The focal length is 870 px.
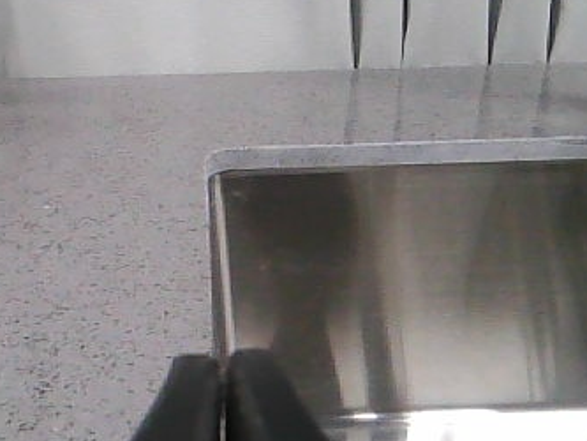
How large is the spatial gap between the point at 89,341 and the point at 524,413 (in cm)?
38.3

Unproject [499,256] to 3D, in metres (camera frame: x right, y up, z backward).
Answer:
(0.133, -0.023, -0.583)

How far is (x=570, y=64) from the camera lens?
72.2 centimetres

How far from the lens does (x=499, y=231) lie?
1.899 feet

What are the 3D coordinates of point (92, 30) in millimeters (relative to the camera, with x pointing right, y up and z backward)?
(-160, 151, -677)

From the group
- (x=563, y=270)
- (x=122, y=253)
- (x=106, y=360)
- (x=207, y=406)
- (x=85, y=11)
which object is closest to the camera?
(x=207, y=406)

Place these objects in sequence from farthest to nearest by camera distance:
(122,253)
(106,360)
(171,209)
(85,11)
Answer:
(85,11) → (171,209) → (122,253) → (106,360)

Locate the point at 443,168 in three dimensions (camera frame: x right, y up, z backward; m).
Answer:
(0.095, 0.033, -0.563)

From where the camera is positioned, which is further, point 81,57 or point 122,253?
point 81,57

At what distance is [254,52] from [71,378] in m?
0.420

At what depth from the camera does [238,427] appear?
0.095 meters

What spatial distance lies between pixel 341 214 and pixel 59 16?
0.286 metres

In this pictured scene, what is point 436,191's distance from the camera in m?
0.565

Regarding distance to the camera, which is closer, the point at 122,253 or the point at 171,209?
the point at 122,253

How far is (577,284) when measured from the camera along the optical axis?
0.599 m

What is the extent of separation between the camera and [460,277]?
0.585 metres

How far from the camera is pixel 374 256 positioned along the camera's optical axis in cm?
56.9

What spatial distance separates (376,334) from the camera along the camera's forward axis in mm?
597

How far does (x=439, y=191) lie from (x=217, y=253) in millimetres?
189

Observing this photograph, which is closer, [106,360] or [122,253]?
[106,360]

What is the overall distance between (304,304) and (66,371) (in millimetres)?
261

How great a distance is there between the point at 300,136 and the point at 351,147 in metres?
0.037

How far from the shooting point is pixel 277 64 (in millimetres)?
703
